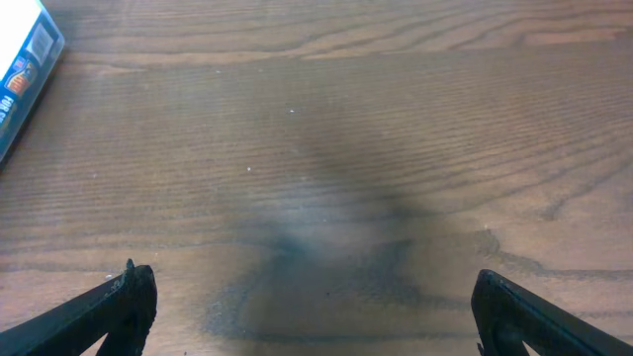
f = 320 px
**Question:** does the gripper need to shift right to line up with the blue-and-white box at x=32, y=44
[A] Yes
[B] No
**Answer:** B

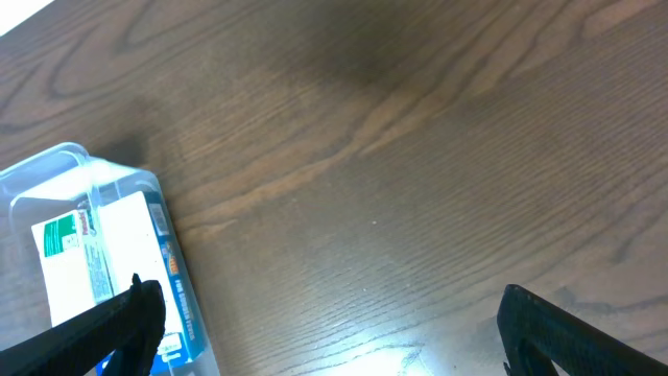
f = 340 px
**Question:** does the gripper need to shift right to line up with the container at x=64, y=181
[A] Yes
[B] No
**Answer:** B

